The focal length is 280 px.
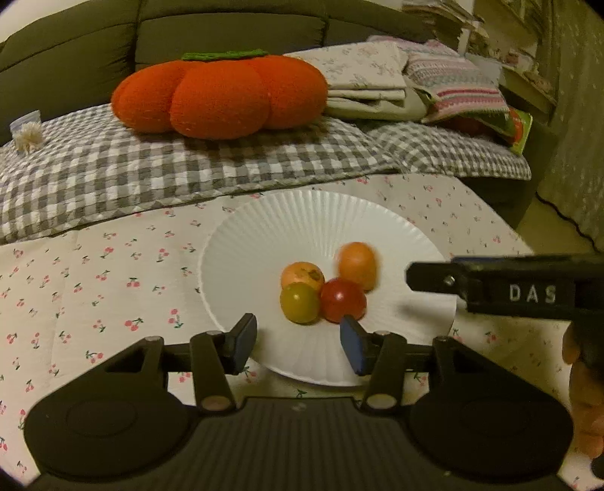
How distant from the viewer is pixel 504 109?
20.35 inches

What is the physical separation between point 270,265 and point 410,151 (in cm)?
38.5

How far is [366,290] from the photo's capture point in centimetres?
23.7

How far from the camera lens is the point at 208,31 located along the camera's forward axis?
59.3 cm

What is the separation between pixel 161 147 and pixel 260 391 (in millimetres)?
319

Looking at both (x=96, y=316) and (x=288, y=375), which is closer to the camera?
(x=288, y=375)

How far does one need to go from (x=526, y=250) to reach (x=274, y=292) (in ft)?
1.25

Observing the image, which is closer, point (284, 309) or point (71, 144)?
point (284, 309)

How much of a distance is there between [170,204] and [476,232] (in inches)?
16.26

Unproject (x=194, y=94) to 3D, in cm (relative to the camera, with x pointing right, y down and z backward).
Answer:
(-12.5, -19.2, -28.2)

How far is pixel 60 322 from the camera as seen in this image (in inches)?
7.31

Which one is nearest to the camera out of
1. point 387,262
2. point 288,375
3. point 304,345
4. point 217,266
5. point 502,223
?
point 288,375

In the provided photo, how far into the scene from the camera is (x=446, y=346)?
86mm

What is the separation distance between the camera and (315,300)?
203mm

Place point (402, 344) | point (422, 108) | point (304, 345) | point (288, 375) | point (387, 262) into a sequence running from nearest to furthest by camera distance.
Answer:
point (402, 344)
point (288, 375)
point (304, 345)
point (387, 262)
point (422, 108)

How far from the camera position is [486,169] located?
53.0 cm

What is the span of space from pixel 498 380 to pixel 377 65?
2.222 feet

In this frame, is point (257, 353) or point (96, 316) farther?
point (96, 316)

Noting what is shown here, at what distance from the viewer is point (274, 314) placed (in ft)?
0.68

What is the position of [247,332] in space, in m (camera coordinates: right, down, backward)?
(-0.024, 0.036, -0.125)

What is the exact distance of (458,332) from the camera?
0.737ft

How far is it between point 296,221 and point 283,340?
13.7 cm

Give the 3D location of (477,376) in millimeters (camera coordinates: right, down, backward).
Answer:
(50, 34, -62)
